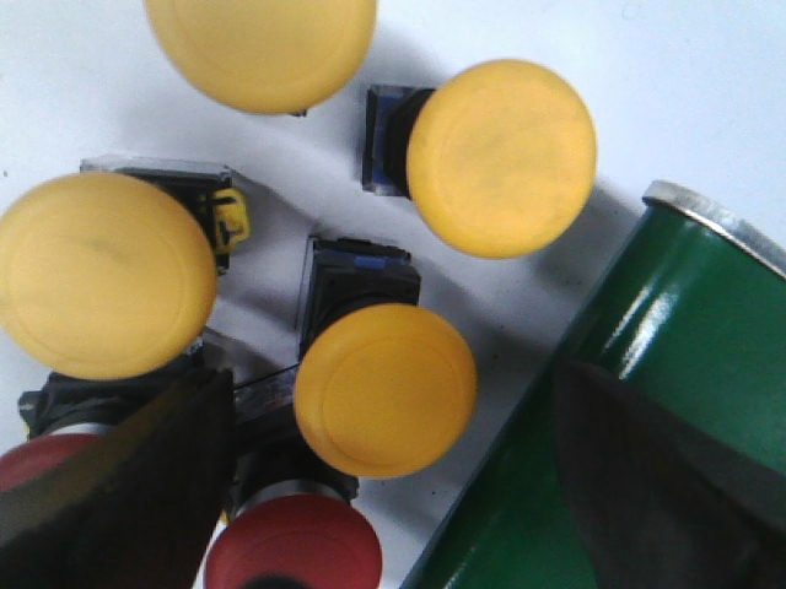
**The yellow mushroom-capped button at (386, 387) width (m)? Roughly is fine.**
About 0.04 meters, judging by the image.

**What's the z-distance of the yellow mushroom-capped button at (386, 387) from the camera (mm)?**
I'd estimate 124 millimeters.

